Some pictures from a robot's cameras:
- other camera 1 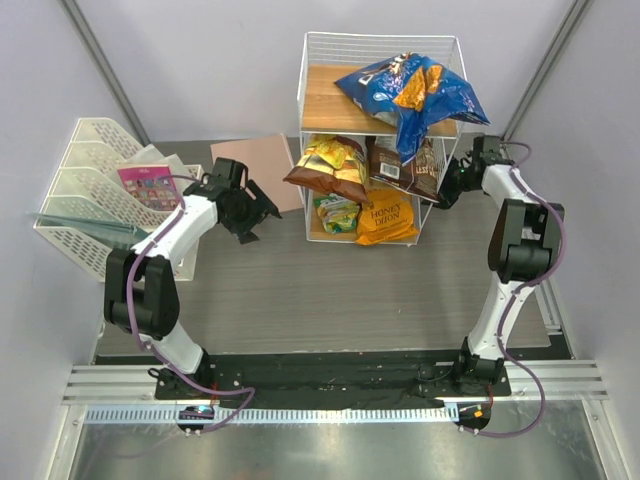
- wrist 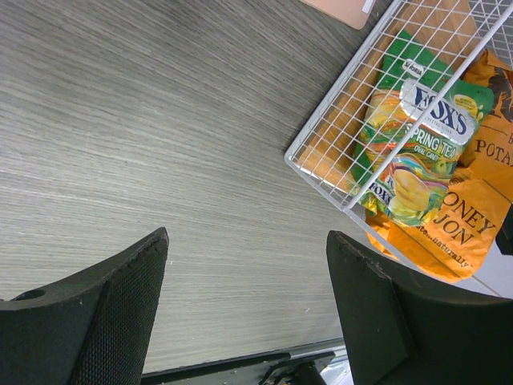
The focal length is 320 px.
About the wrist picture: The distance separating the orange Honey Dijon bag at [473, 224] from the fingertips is 26 centimetres.
